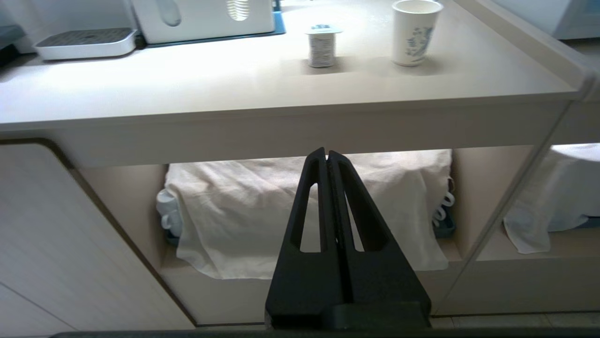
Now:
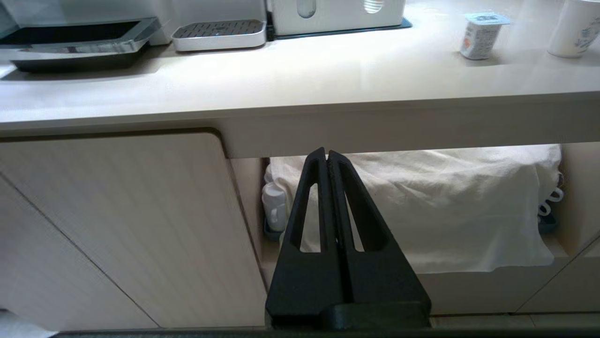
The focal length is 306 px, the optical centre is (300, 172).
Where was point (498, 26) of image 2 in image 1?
[332, 35]
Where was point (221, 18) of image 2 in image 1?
[96, 26]
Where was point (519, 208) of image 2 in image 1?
[408, 213]
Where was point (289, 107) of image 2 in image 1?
[107, 119]
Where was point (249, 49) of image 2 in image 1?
[115, 58]
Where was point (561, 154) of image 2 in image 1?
[451, 159]
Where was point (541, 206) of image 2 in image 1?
[436, 211]
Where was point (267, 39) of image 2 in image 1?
[136, 48]
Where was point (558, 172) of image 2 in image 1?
[447, 177]
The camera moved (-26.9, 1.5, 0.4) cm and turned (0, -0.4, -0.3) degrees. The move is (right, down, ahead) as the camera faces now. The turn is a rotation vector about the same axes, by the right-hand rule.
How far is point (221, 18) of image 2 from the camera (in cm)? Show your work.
Match in image 1: (96, 26)
Lens distortion: small
With the camera's turn undone = (96, 26) rotated by (0, 0.4, 0.3) degrees = (100, 26)
Parallax in x = 100 - 221 = -121 px
Pixels from centre = 100 - 300 = -200 px
Depth = (focal length * move right - pixels from centre * move ahead) / parallax = (306 * (-26.9) - (-200) * 0.4) / (-121) = (-8231.4 - (-80)) / (-121) = -8151.4 / (-121) = 67.4 cm
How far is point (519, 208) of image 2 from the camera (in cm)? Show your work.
Match in image 1: (408, 213)
Lens distortion: small
With the camera's turn undone = (408, 213) rotated by (0, 0.4, 0.3) degrees = (410, 214)
Parallax in x = 410 - 519 = -109 px
Pixels from centre = 410 - 300 = 110 px
Depth = (focal length * move right - pixels from centre * move ahead) / parallax = (306 * (-26.9) - 110 * 0.4) / (-109) = (-8231.4 - 44) / (-109) = -8275.4 / (-109) = 75.9 cm
